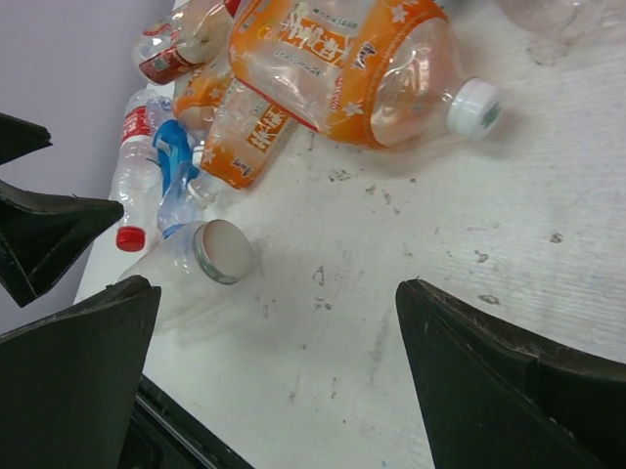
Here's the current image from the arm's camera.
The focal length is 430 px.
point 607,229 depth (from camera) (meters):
0.21
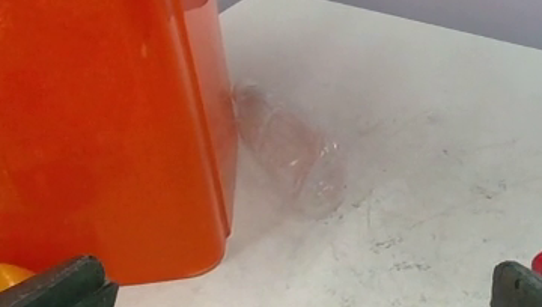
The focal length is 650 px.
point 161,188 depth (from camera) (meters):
0.48
